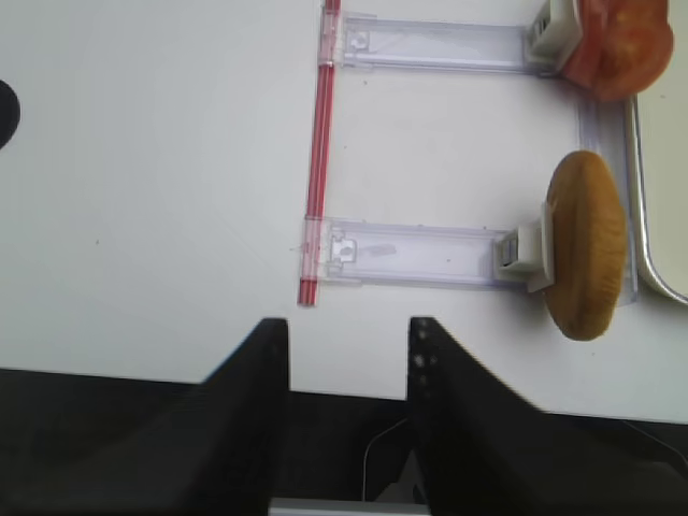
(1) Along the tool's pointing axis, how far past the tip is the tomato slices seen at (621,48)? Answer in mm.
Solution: approximately 211mm
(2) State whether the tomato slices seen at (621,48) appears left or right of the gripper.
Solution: right
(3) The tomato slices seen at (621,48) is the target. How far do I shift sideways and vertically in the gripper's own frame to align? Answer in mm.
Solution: 156mm to the right and 58mm up
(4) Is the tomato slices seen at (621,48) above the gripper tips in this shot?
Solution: yes
